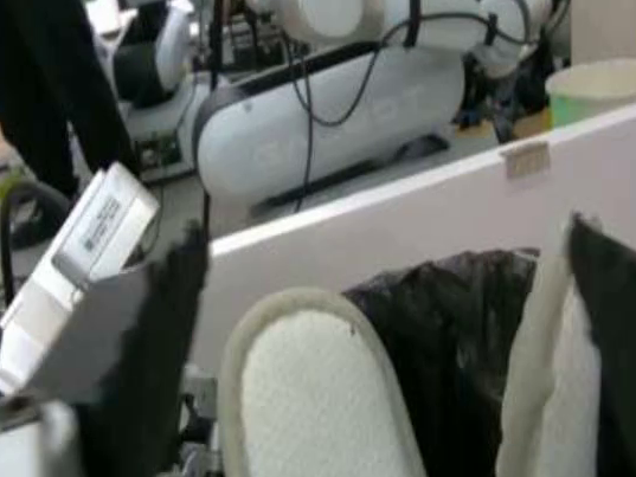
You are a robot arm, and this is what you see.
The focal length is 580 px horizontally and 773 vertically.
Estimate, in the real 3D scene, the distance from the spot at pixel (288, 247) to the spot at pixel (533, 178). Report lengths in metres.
0.240 metres
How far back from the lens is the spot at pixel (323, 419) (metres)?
0.268 metres
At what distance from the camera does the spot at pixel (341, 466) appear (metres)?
0.263 metres
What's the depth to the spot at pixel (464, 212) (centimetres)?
53.9 centimetres
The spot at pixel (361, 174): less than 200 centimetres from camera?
Yes
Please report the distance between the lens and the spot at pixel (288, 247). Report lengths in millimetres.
510 millimetres
